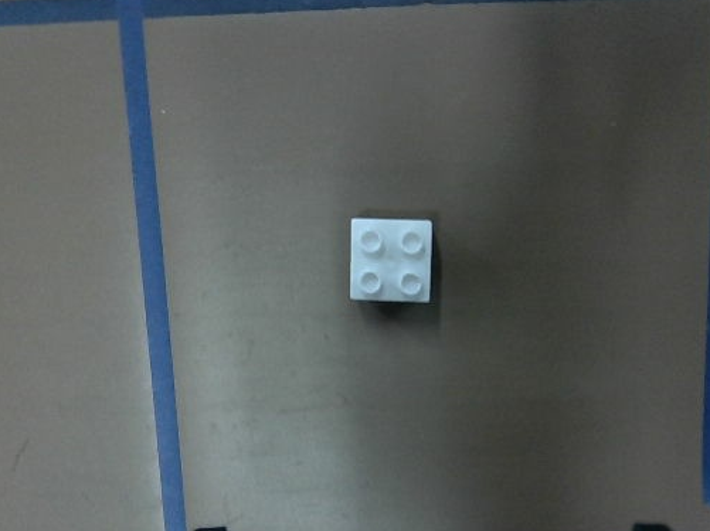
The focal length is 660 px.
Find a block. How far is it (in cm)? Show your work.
Position in the image: (389, 247)
Edges: (389, 300), (391, 219)
Apparent span = √((391 − 389)² + (300 − 219)²) = 81 px
Real span ≈ 3.4 cm
Distance = focal length × real span ÷ apparent span = 660 × 3.4 ÷ 81 = 27.7 cm
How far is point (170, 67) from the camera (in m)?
0.28
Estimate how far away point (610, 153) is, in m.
0.28
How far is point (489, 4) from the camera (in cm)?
27.2
